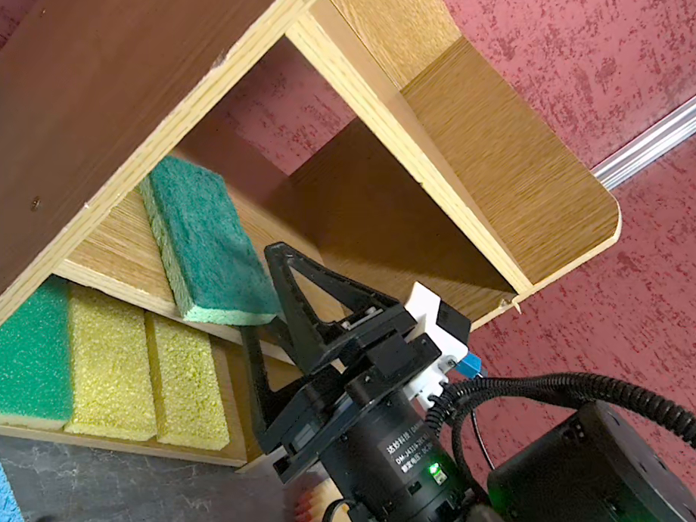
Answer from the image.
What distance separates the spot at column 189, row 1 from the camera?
Approx. 217 millimeters
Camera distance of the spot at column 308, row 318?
Approx. 264 millimeters
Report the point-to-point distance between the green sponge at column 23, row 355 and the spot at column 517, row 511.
Approx. 310 millimeters
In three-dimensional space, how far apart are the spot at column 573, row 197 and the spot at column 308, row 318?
Approx. 264 millimeters
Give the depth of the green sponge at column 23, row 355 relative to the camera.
Approx. 325 millimeters
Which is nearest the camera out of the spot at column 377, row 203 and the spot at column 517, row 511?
The spot at column 517, row 511
